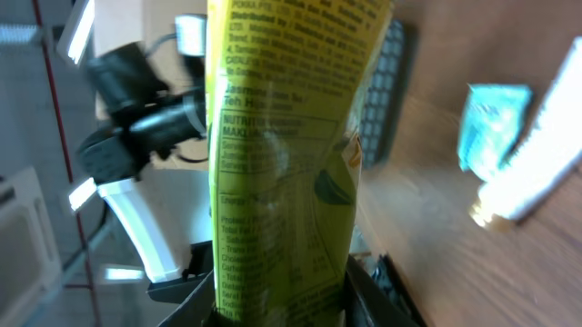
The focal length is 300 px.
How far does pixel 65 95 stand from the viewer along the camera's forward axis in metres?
3.397

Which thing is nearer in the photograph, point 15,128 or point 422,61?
point 422,61

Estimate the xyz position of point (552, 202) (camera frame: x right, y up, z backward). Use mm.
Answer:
(286, -43, -316)

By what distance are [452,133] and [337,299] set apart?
1.601 ft

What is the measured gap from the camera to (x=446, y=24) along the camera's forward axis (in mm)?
531

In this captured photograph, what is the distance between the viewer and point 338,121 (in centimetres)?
7.5

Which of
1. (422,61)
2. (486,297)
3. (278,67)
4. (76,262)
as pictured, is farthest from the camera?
(76,262)

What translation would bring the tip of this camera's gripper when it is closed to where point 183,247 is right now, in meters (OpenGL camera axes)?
(-0.160, -0.096, -0.355)

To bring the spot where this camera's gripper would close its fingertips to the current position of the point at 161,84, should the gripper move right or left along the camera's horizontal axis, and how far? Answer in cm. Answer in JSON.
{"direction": "left", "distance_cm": 15.2}

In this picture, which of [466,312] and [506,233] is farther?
[466,312]

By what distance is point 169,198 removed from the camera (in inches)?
17.35

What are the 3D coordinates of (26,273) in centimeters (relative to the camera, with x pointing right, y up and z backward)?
(-270.0, -115.5, -302.1)

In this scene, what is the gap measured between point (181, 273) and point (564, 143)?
1.614ft

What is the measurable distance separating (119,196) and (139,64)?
171mm

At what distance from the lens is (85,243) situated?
3790 millimetres

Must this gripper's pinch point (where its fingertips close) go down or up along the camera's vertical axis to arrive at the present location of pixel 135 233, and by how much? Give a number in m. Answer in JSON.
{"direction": "down", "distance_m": 0.065}

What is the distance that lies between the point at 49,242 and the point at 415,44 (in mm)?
4184

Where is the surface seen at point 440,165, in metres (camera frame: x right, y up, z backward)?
(0.265, -0.006, -0.512)

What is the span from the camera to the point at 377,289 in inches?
2.72

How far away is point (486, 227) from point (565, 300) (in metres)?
0.116

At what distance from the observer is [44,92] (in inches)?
128.59

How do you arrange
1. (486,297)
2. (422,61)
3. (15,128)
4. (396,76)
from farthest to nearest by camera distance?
(15,128) → (396,76) → (422,61) → (486,297)

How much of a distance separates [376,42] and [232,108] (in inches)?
1.59

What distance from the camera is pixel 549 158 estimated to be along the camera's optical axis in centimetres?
29.7

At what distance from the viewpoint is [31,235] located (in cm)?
310.2

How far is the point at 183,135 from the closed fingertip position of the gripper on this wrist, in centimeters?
30.3
